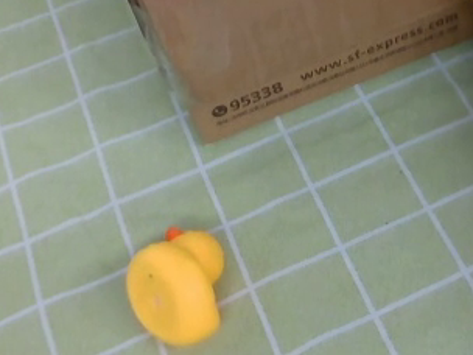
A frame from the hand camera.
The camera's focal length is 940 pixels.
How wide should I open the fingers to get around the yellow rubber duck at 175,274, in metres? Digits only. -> 0.04
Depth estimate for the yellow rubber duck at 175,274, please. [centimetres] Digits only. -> 42
